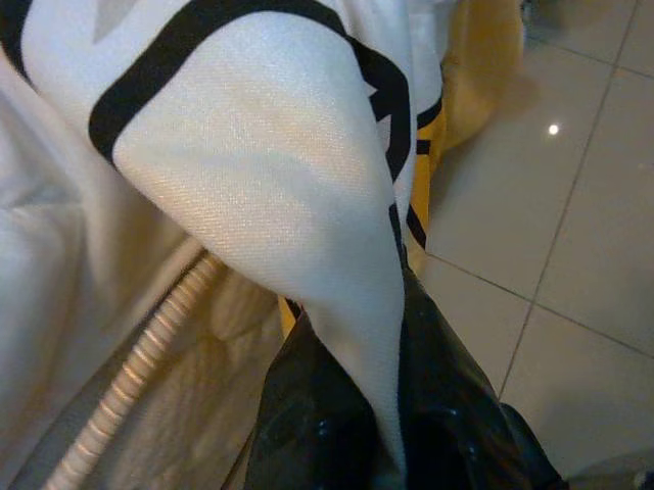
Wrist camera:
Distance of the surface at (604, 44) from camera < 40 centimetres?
No.
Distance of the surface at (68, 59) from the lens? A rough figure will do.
The surface at (68, 59) sits about 7 centimetres away.
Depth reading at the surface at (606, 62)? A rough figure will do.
The camera is 84 centimetres from the surface at (606, 62).
